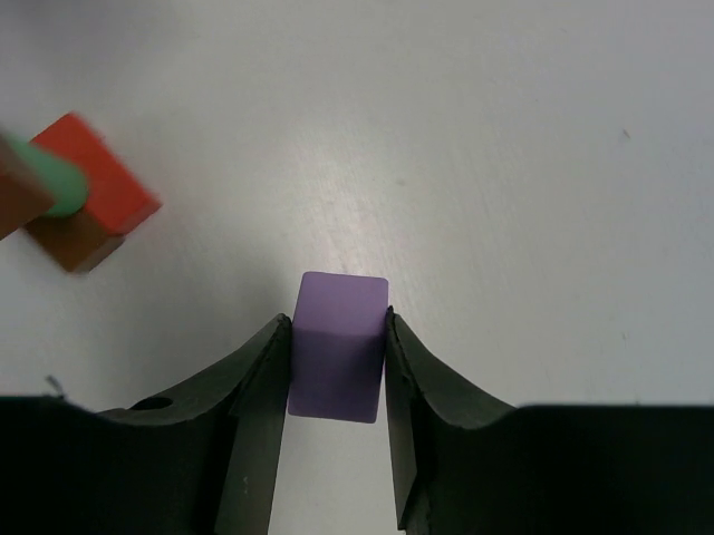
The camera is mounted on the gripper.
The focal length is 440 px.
> Ranking the point at [642, 264] and the point at [277, 291] by distance from the camera, which comes out farther?
the point at [642, 264]
> From where this photo was taken, how far away is the point at [614, 168]?
roughly 0.323 metres
> Relative to the point at [142, 271], how far back does the point at [505, 398] sit?
roughly 0.053 metres
> how far apart the point at [186, 332] and the point at [505, 398]
roughly 0.225 metres
> Estimate depth: the point at [334, 478].
roughly 0.293 metres
> Is the point at [186, 332] at less than 0.1 metres from the camera? Reply YES or NO.
NO
> Between the point at [334, 478] and the point at [142, 271], how far is it?
roughly 0.183 metres
